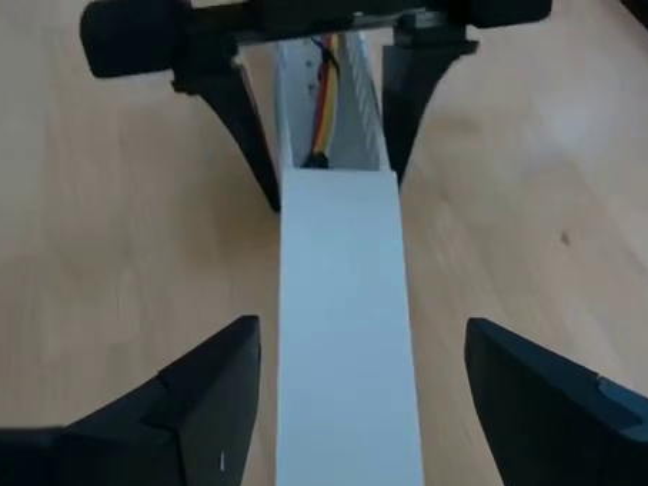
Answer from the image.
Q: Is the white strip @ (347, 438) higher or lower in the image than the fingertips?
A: Lower.
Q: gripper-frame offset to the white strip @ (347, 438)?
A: Right by 0.001m / down by 0.062m / forward by 0.036m.
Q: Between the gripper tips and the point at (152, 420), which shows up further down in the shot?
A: The point at (152, 420).
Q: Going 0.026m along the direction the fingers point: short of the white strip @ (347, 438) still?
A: Yes.
